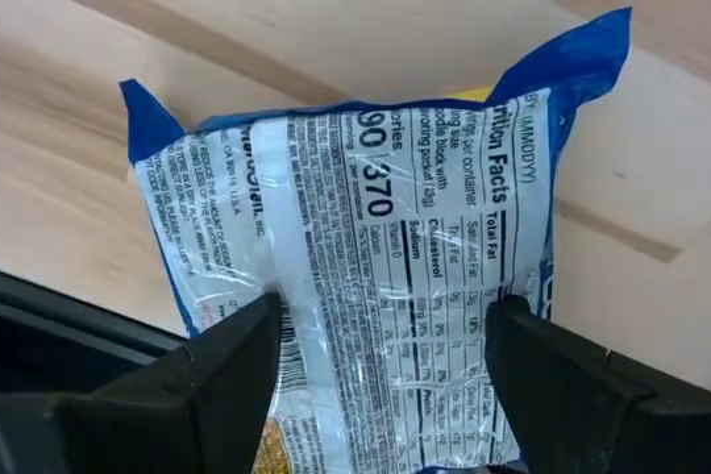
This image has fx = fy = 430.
need to line the fingers up with the black frame rail at 36,316, which way, left or right? Answer in a sentence. The black frame rail at 36,316 is positioned to the gripper's left.
Find how much the blue-and-yellow noodle packet at 377,198 is above or below the end effector axis, per the wrist camera. In millimeters, please. Answer in a sentence. In the eye-in-hand camera, the up/down gap between the gripper's aim and the blue-and-yellow noodle packet at 377,198 is 33 mm up.
Range to the black frame rail at 36,316 (millimeters)? Answer in a sentence. The scene depth at the black frame rail at 36,316 is 154 mm.
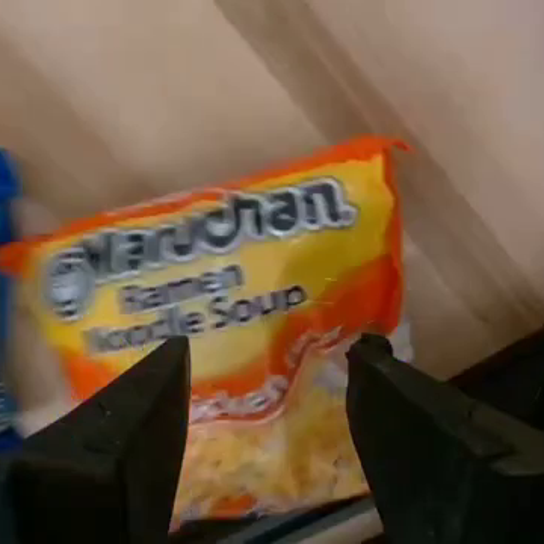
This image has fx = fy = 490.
Range to the orange Maruchan noodle packet at 231,316 (millimeters)? Answer in a sentence. The scene depth at the orange Maruchan noodle packet at 231,316 is 140 mm.
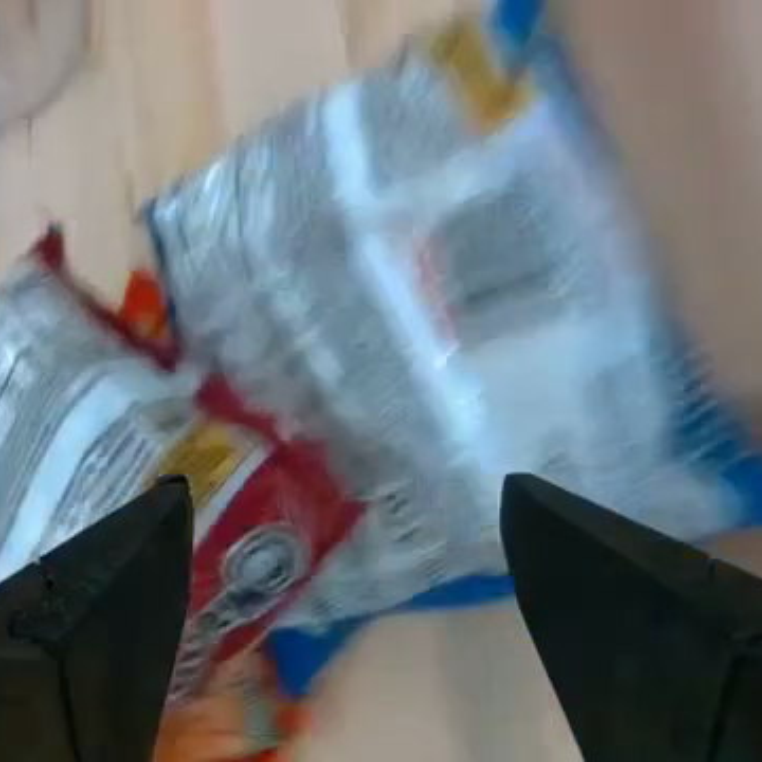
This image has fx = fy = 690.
Range to the red-and-silver packet at 109,487 (millimeters)? Answer in a sentence. The scene depth at the red-and-silver packet at 109,487 is 139 mm.
